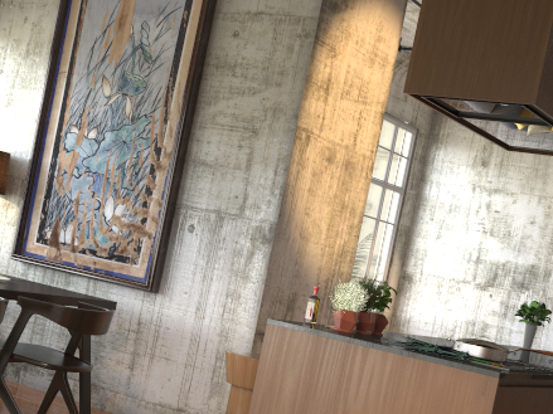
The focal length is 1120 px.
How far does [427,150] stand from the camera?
20.5 metres

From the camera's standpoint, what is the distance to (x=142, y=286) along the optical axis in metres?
9.30

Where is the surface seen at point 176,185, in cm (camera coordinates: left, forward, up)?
(84, 936, 18)

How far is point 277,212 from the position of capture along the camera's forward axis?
893cm

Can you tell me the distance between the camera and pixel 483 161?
19984 millimetres

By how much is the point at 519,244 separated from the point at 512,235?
7.9 inches

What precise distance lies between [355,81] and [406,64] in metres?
9.43

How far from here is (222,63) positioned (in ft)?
30.8

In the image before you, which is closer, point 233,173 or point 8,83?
point 233,173

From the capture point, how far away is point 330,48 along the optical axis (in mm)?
9230

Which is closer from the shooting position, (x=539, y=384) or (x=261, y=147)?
(x=539, y=384)

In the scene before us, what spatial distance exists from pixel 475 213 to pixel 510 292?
1.52m

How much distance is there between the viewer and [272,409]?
574cm

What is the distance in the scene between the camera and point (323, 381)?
5.63m

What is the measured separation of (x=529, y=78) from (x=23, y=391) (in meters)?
5.79

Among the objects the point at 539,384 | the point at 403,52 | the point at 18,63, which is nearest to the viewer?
the point at 539,384

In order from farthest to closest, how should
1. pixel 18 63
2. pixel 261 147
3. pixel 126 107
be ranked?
pixel 18 63 → pixel 126 107 → pixel 261 147

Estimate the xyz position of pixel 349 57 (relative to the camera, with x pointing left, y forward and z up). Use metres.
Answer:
(-0.60, 9.53, 1.24)

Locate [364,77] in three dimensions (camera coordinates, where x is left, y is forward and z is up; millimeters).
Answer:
(-745, 9832, 1108)

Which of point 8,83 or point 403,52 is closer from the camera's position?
point 8,83

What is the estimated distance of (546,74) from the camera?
5446mm

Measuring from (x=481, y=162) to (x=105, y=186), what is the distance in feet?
37.5

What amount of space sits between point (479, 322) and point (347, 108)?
10.7m
